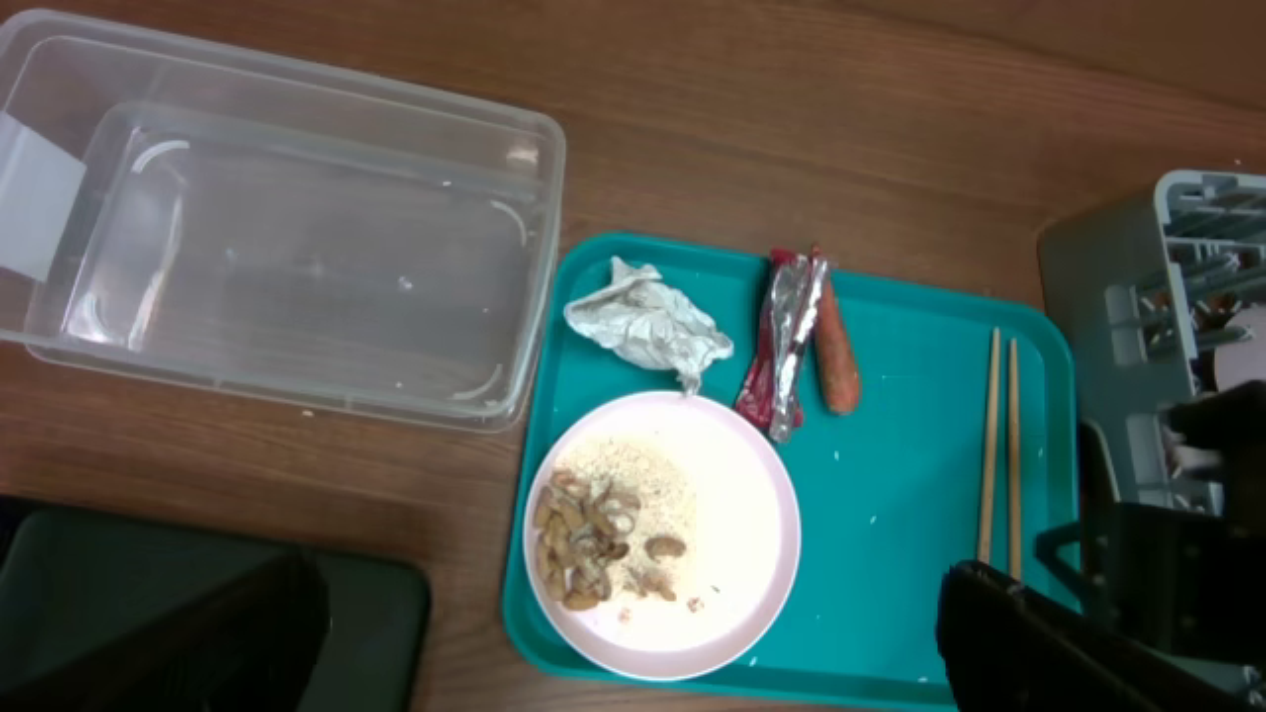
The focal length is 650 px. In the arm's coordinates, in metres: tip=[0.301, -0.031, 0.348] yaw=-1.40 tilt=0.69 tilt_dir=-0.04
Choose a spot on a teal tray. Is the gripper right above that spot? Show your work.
Teal tray: at (885, 461)
Where the gripper would land: (546, 519)
Gap right in the picture ≈ 0.250 m
Gap up in the picture ≈ 0.041 m
Picture right, in the arm's axes = (cos(yaw), sin(yaw)) = (cos(-1.40), sin(-1.40)) = (0.170, -0.985)
Picture up, in the arm's axes = (-sin(yaw), cos(yaw)) = (0.985, 0.170)
Move = gap right × picture right + gap up × picture up = 0.250 × (0.170, -0.985) + 0.041 × (0.985, 0.170) = (0.083, -0.239) m
Target = tip + move = (0.301, -0.031) + (0.083, -0.239) = (0.384, -0.270) m
Length of the move = √(0.083² + (-0.239)²) = 0.253 m
Lined up (within 0.02 m)? 0.253 ≥ 0.02, so no
